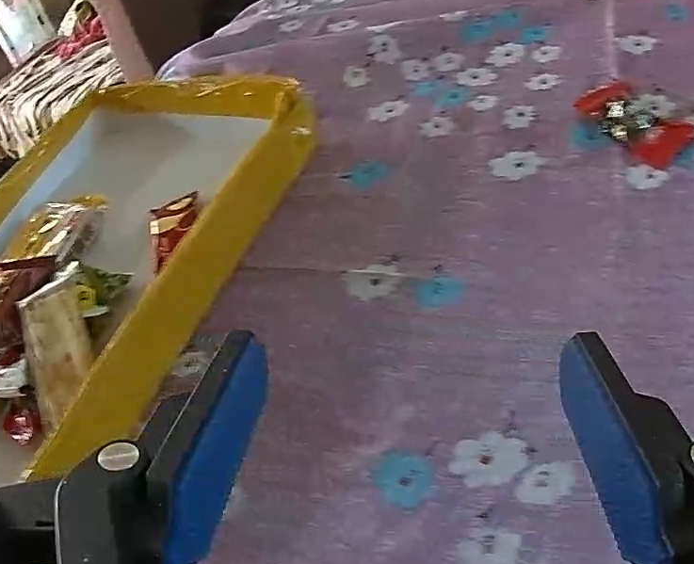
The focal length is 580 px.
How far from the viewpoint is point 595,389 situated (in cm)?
9.0

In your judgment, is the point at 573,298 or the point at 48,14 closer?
the point at 573,298

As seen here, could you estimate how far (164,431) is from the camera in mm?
89

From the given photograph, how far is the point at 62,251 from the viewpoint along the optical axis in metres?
0.34

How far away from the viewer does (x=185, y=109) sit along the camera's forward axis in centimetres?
41.0

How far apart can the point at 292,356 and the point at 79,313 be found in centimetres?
11.4

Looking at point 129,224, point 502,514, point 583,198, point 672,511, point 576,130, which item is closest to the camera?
point 672,511

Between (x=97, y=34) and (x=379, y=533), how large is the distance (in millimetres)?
2503

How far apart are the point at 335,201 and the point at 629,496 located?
262mm

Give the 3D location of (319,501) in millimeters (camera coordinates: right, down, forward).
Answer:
(-12, 83, 207)

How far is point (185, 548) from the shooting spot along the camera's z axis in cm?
7.4

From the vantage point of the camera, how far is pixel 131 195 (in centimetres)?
38.5

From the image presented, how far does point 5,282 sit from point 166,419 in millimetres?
256

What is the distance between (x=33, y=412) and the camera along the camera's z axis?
0.26 m

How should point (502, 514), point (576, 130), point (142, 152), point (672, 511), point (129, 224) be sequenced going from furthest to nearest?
1. point (142, 152)
2. point (129, 224)
3. point (576, 130)
4. point (502, 514)
5. point (672, 511)

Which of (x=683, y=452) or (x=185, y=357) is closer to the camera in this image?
(x=683, y=452)

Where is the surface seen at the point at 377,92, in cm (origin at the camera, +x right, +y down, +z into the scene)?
(2.0, -12.9, 38.1)

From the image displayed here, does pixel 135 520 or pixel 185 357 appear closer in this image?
pixel 135 520

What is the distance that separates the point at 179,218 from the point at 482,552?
0.25m

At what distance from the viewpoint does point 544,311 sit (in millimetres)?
227

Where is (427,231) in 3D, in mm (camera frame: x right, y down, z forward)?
(39, -24, 279)

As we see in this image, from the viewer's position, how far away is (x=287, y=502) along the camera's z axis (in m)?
0.21

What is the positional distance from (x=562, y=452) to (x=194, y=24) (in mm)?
1507
